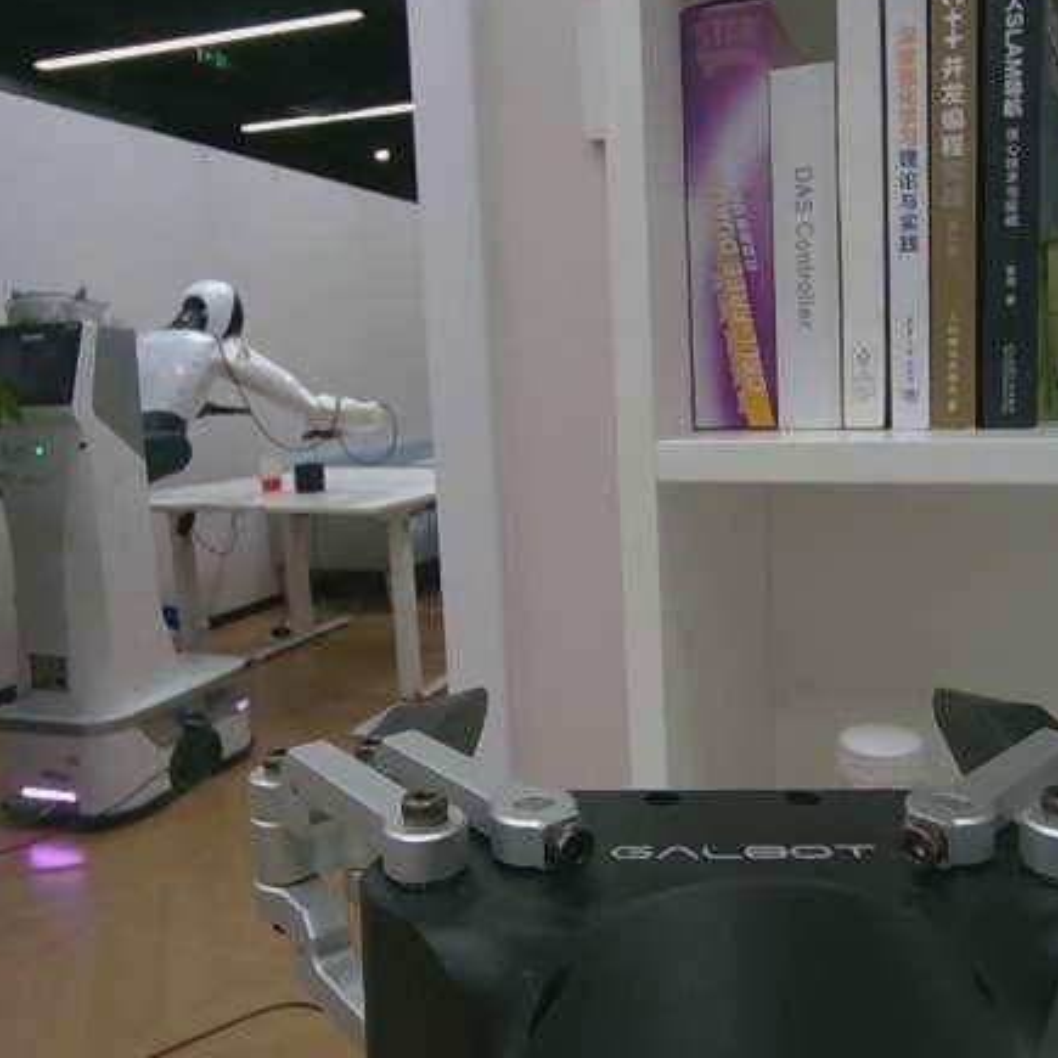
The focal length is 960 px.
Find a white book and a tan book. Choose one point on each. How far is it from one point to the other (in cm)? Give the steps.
White book: pixel (808, 266), depth ≈ 45.1 cm
Tan book: pixel (959, 400), depth ≈ 43.2 cm
Offset across the image ≈ 9.2 cm
Depth offset = 45.1 − 43.2 = 1.9 cm
Straight-line distance = √(offset across the image² + depth offset²) = √(9.2² + 1.9²) = 9.4 cm
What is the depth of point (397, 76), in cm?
623.2
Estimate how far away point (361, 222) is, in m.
5.327
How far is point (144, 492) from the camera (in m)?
2.511
